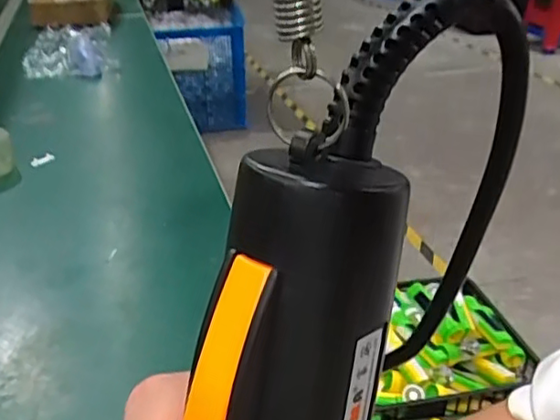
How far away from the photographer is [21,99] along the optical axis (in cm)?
117.4

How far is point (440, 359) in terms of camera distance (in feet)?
4.426

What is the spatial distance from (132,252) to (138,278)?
2.52 inches

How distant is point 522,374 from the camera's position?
1.383 metres

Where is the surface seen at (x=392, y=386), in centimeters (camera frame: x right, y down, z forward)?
(24.0, 37.8, 132.0)

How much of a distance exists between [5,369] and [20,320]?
7.3 cm

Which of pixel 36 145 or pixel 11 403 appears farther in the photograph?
pixel 36 145

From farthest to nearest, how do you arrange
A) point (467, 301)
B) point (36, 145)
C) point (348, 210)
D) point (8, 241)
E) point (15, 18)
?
point (15, 18)
point (467, 301)
point (36, 145)
point (8, 241)
point (348, 210)

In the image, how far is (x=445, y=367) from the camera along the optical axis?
134.2cm

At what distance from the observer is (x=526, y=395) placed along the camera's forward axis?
1.269 feet

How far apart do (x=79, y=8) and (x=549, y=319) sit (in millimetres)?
1638

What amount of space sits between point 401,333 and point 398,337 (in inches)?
0.80

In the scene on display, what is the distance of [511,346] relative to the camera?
1.397m

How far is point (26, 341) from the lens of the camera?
1.854 ft

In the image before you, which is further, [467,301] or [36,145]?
[467,301]

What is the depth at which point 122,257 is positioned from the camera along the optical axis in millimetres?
715

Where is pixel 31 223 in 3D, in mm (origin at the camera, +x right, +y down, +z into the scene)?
(-334, 18, 809)

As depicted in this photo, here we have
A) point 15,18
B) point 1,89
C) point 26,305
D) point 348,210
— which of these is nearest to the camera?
point 348,210

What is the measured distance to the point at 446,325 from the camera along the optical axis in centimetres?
139.1

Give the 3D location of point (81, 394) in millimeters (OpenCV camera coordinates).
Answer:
(-168, 157, 511)

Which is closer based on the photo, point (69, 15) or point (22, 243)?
point (22, 243)

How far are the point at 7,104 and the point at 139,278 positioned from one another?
659 millimetres

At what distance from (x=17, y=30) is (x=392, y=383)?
4.531 feet
